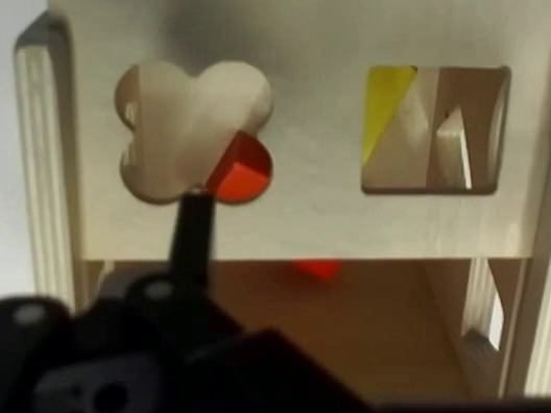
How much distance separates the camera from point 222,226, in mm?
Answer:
204
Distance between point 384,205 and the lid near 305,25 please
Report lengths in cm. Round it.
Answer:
5
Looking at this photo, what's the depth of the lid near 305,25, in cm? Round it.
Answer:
18
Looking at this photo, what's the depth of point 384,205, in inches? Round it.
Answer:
8
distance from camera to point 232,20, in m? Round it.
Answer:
0.18
